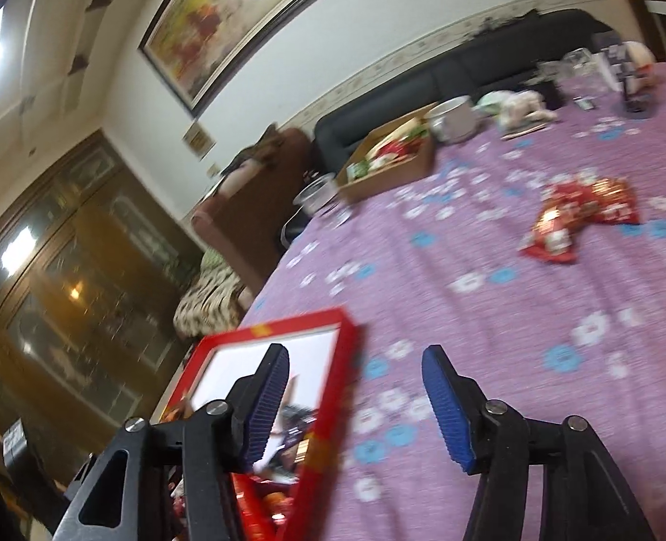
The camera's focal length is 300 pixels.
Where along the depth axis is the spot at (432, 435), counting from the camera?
16 cm

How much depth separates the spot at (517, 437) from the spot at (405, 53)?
123 cm

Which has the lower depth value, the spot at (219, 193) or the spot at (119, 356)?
The spot at (219, 193)

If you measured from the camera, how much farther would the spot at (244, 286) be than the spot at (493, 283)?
148 cm

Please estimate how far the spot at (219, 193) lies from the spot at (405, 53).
127 cm

